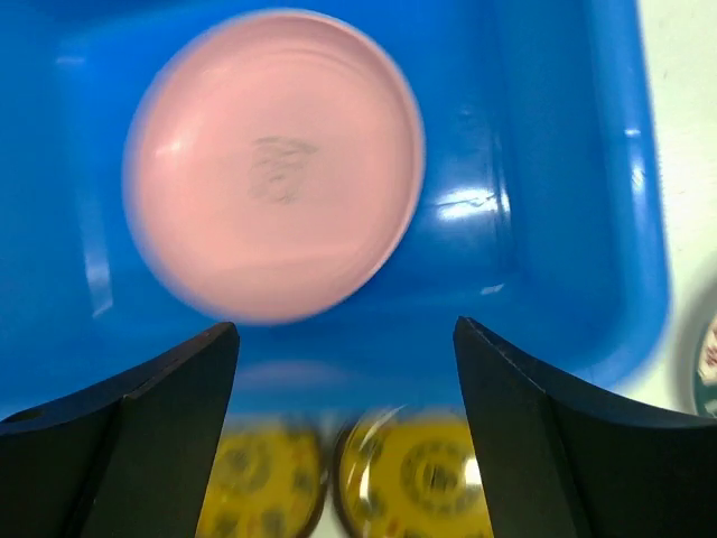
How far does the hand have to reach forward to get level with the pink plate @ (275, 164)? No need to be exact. about 18 cm
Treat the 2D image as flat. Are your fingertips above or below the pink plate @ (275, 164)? below
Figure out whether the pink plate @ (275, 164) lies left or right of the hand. left
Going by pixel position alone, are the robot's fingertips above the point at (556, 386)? yes
